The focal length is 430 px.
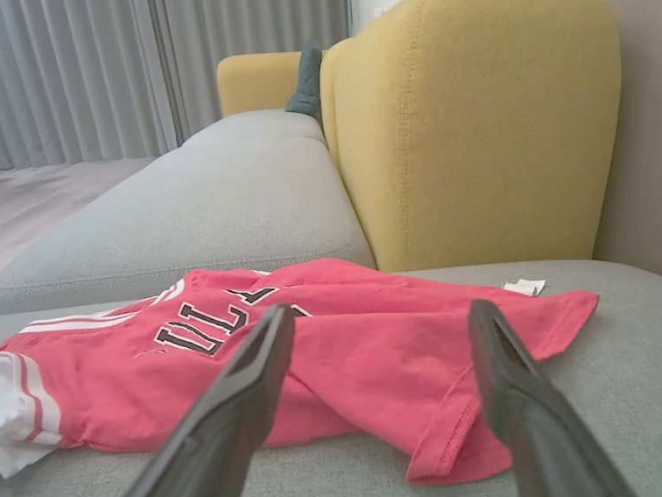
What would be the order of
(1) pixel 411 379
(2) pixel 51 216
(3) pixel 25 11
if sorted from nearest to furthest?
(1) pixel 411 379 < (2) pixel 51 216 < (3) pixel 25 11

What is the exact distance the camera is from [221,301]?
362 millimetres

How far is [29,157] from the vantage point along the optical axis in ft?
12.068

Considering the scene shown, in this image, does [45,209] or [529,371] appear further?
[45,209]

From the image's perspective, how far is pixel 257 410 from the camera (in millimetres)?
84

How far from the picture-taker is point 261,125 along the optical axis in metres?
1.977

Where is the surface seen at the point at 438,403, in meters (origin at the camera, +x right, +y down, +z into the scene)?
(0.056, 0.081, 0.214)

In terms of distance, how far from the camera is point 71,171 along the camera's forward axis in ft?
11.123

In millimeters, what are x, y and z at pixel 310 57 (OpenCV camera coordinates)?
(-97, -960, 2268)

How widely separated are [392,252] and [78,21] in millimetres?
3752

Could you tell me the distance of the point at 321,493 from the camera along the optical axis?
0.208 metres

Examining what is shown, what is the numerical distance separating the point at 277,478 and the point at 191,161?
1.115 meters

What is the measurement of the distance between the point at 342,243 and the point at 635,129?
42.9cm

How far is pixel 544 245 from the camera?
22.53 inches

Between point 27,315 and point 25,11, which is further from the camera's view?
point 25,11

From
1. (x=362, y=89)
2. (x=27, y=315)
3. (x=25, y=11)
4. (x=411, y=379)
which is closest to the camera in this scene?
(x=411, y=379)

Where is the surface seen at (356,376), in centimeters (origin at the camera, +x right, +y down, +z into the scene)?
(1.4, 7.0, 23.0)

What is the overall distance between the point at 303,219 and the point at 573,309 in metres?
0.477

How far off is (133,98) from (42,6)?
821 mm

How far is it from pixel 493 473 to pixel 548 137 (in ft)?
1.451

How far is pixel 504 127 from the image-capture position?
1.678 ft

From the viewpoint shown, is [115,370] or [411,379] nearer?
[411,379]

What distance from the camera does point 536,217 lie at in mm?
556
